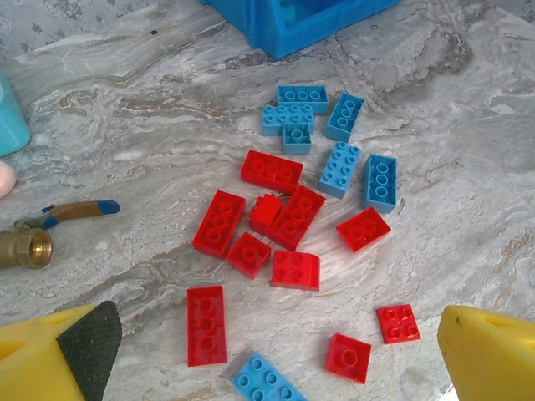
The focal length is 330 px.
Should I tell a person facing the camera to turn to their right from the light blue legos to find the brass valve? yes
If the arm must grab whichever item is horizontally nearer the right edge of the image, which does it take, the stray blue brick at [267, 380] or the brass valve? the stray blue brick
